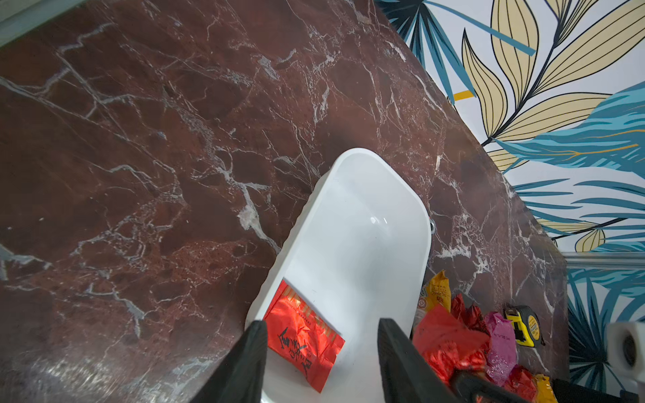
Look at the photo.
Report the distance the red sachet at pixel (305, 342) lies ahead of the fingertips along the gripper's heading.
about 8.6 centimeters
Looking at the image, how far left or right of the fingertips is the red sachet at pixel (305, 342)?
left: 1.7 centimeters
